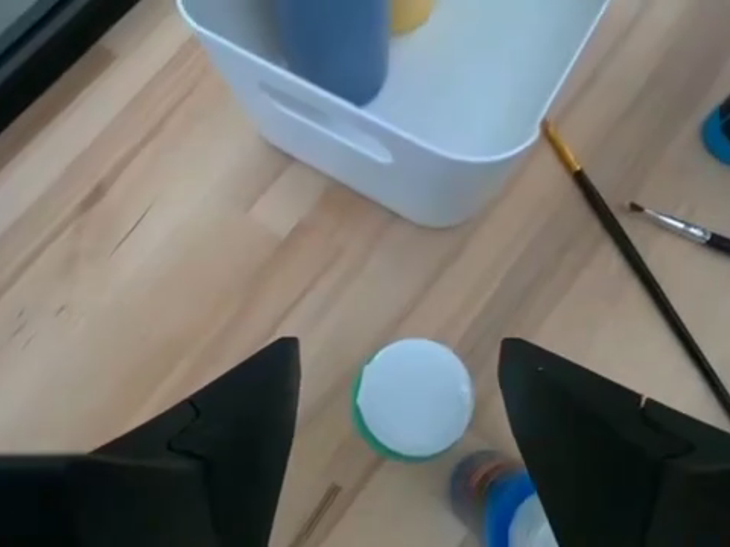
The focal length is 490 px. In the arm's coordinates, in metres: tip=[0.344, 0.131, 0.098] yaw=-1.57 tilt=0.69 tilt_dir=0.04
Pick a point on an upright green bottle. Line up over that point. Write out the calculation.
Upright green bottle: at (414, 398)
Spot straight below the gripper: (402, 368)
Offset right in the picture ~ 0.002 m
Offset up in the picture ~ -0.007 m
Picture right, in the arm's axes = (cos(yaw), sin(yaw)) = (cos(-1.57), sin(-1.57)) = (0.001, -1.000)
Picture up, in the arm's axes = (-sin(yaw), cos(yaw)) = (1.000, 0.001)
Move = offset right * picture right + offset up * picture up = 0.002 * (0.001, -1.000) + (-0.007) * (1.000, 0.001) = (-0.007, -0.002) m
Target = tip + move = (0.344, 0.131) + (-0.007, -0.002) = (0.337, 0.129) m
Distance to move = sqrt((-0.007)**2 + (-0.002)**2) = 0.007 m
Lined up already (within 0.02 m)? 0.007 < 0.02, so yes
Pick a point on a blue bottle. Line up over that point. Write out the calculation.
Blue bottle: at (514, 503)
Spot straight below the gripper: (402, 368)
Offset right in the picture ~ 0.030 m
Offset up in the picture ~ -0.032 m
Picture right, in the arm's axes = (cos(yaw), sin(yaw)) = (cos(-1.57), sin(-1.57)) = (0.001, -1.000)
Picture up, in the arm's axes = (-sin(yaw), cos(yaw)) = (1.000, 0.001)
Move = offset right * picture right + offset up * picture up = 0.030 * (0.001, -1.000) + (-0.032) * (1.000, 0.001) = (-0.032, -0.030) m
Target = tip + move = (0.344, 0.131) + (-0.032, -0.030) = (0.312, 0.101) m
Distance to move = sqrt((-0.032)**2 + (-0.030)**2) = 0.044 m
Lined up already (within 0.02 m)? 0.044 >= 0.02, so no
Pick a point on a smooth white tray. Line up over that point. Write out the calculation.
Smooth white tray: at (460, 105)
Spot straight below the gripper: (402, 368)
Offset right in the picture ~ 0.037 m
Offset up in the picture ~ 0.143 m
Picture right, in the arm's axes = (cos(yaw), sin(yaw)) = (cos(-1.57), sin(-1.57)) = (0.001, -1.000)
Picture up, in the arm's axes = (-sin(yaw), cos(yaw)) = (1.000, 0.001)
Move = offset right * picture right + offset up * picture up = 0.037 * (0.001, -1.000) + 0.143 * (1.000, 0.001) = (0.143, -0.037) m
Target = tip + move = (0.344, 0.131) + (0.143, -0.037) = (0.487, 0.094) m
Distance to move = sqrt(0.143**2 + (-0.037)**2) = 0.148 m
Lined up already (within 0.02 m)? 0.148 >= 0.02, so no
